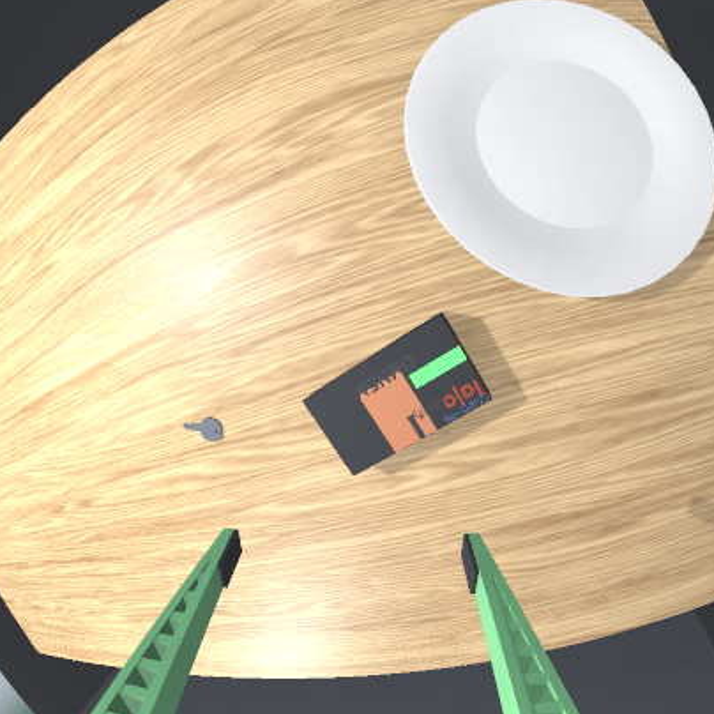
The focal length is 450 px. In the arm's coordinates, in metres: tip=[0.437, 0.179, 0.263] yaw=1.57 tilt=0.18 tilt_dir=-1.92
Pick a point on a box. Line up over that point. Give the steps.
Box: at (398, 394)
Going straight down, the gripper lands at: (405, 407)
Gap right in the image ≈ -0.006 m
Gap up in the image ≈ 0.010 m
Image right, in the arm's axes = (cos(yaw), sin(yaw)) = (cos(1.57), sin(1.57)) = (0.001, 1.000)
Image up, in the arm's axes = (-sin(yaw), cos(yaw)) = (-1.000, 0.001)
Move = gap right * image right + gap up * image up = -0.006 * (0.001, 1.000) + 0.010 * (-1.000, 0.001) = (-0.010, -0.006) m
Target = tip + move = (0.437, 0.179) + (-0.010, -0.006) = (0.427, 0.173) m
Length of the move = sqrt((-0.010)^2 + (-0.006)^2) = 0.012 m
Already lined up (within 0.02 m)? 0.012 < 0.02, so yes
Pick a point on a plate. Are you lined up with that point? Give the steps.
Plate: at (562, 147)
Going straight down, the gripper lands at: (405, 407)
Gap right in the image ≈ 0.119 m
Gap up in the image ≈ 0.215 m
Image right, in the arm's axes = (cos(yaw), sin(yaw)) = (cos(1.57), sin(1.57)) = (0.001, 1.000)
Image up, in the arm's axes = (-sin(yaw), cos(yaw)) = (-1.000, 0.001)
Move = gap right * image right + gap up * image up = 0.119 * (0.001, 1.000) + 0.215 * (-1.000, 0.001) = (-0.215, 0.119) m
Target = tip + move = (0.437, 0.179) + (-0.215, 0.119) = (0.222, 0.298) m
Length of the move = sqrt((-0.215)^2 + 0.119^2) = 0.246 m
Lined up (within 0.02 m)? 0.246 >= 0.02, so no
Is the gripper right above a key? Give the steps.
Key: at (207, 428)
Going straight down, the gripper lands at: (405, 407)
Gap right in the image ≈ -0.195 m
Gap up in the image ≈ -0.039 m
Image right, in the arm's axes = (cos(yaw), sin(yaw)) = (cos(1.57), sin(1.57)) = (0.001, 1.000)
Image up, in the arm's axes = (-sin(yaw), cos(yaw)) = (-1.000, 0.001)
Move = gap right * image right + gap up * image up = -0.195 * (0.001, 1.000) + (-0.039) * (-1.000, 0.001) = (0.039, -0.195) m
Target = tip + move = (0.437, 0.179) + (0.039, -0.195) = (0.476, -0.016) m
Length of the move = sqrt(0.039^2 + (-0.195)^2) = 0.199 m
Lined up (within 0.02 m)? 0.199 >= 0.02, so no
